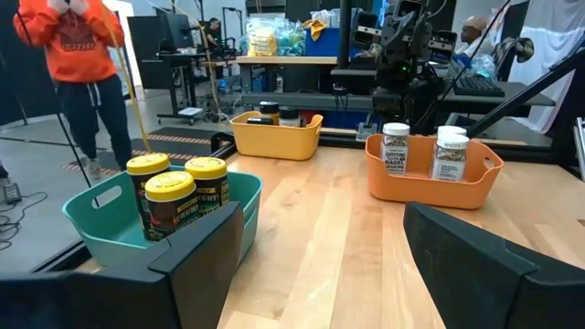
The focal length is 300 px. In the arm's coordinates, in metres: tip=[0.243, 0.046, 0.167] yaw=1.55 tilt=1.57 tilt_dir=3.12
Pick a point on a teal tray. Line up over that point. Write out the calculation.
Teal tray: at (108, 227)
Going straight down, the gripper lands: below the image
Offset right in the image ≈ -0.253 m
Offset up in the image ≈ 0.231 m
Image right, in the arm's axes = (cos(yaw), sin(yaw)) = (cos(1.55), sin(1.55)) = (0.021, 1.000)
Image up, in the arm's axes = (-sin(yaw), cos(yaw)) = (-1.000, 0.021)
Move = offset right * image right + offset up * image up = -0.253 * (0.021, 1.000) + 0.231 * (-1.000, 0.021) = (-0.236, -0.248) m
Goal = tip + move = (0.243, 0.046) + (-0.236, -0.248) = (0.007, -0.202) m
Distance to move = sqrt((-0.236)^2 + (-0.248)^2) = 0.342 m
Lined up before the move (within 0.02 m)? 0.342 >= 0.02, so no
